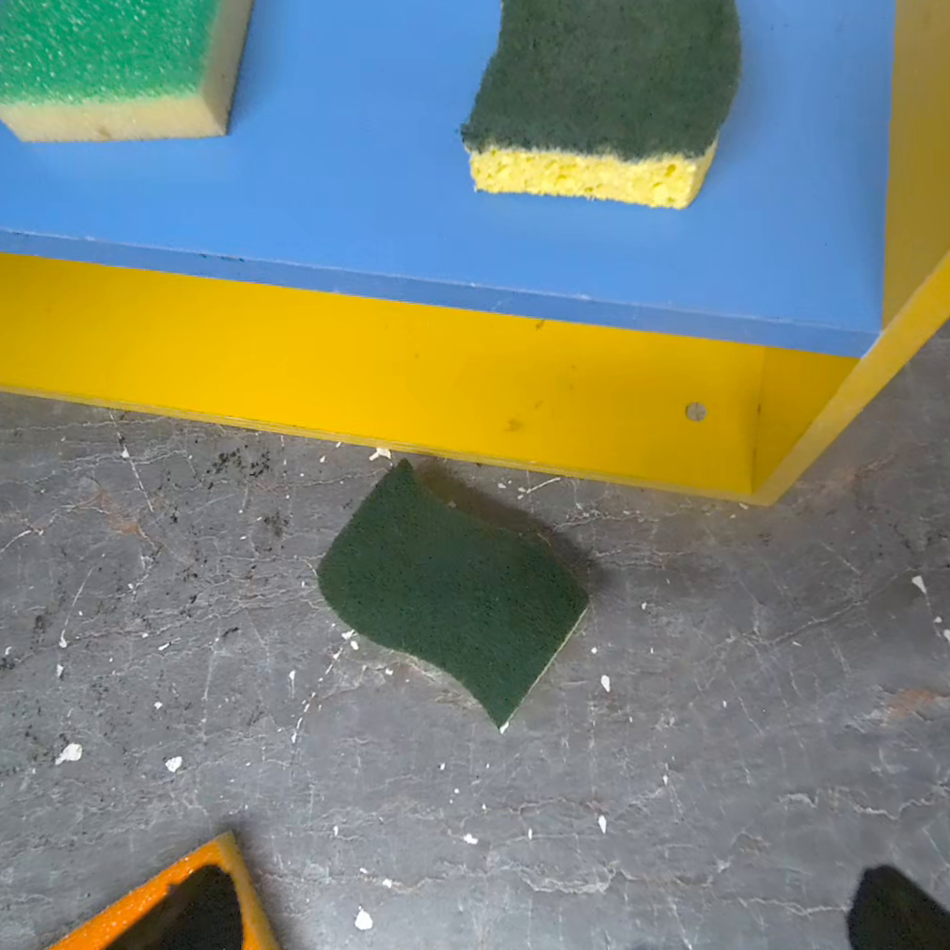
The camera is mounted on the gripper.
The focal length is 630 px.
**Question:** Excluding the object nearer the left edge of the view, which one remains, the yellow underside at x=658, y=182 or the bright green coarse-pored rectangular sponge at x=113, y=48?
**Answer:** the yellow underside

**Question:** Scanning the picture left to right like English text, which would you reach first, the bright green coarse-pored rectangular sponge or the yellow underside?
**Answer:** the bright green coarse-pored rectangular sponge

